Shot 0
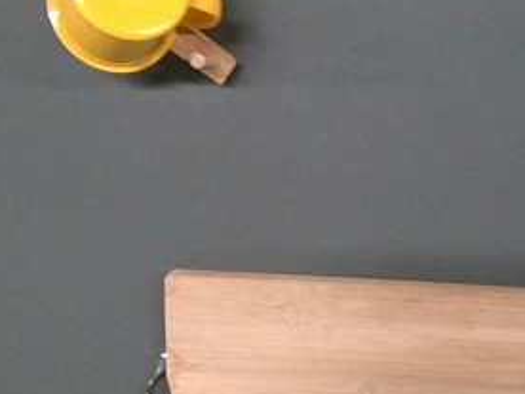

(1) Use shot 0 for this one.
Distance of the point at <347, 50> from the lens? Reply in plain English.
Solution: I'd estimate 503 millimeters.
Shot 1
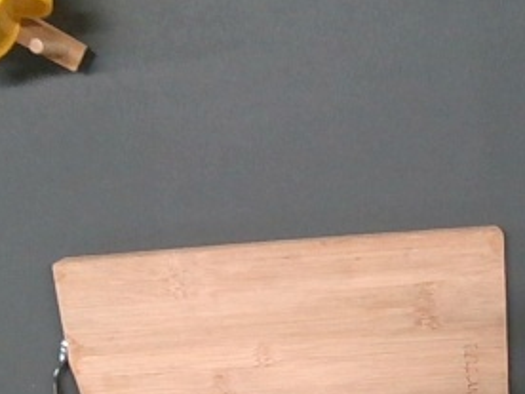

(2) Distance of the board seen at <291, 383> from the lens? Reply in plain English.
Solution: That's 543 millimeters.
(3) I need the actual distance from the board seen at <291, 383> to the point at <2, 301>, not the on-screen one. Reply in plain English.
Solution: I get 231 millimeters.
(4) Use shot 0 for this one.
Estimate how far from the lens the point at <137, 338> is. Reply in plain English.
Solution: The depth is 556 millimeters.
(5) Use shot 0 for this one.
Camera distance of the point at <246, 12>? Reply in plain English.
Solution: It's 508 millimeters away.
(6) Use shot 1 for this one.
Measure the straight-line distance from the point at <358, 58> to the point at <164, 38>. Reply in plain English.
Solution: Straight line: 136 millimeters.
